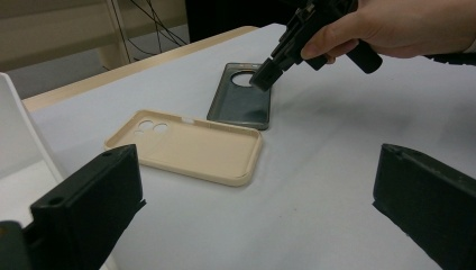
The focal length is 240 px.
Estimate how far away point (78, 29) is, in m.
1.41
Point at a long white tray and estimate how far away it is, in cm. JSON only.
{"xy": [17, 129], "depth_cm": 23.3}
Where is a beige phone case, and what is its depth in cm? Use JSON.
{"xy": [188, 146], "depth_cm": 28.1}
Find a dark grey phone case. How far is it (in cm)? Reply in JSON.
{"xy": [240, 104], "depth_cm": 34.9}
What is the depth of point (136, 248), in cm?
19.1
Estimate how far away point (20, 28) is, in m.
1.24
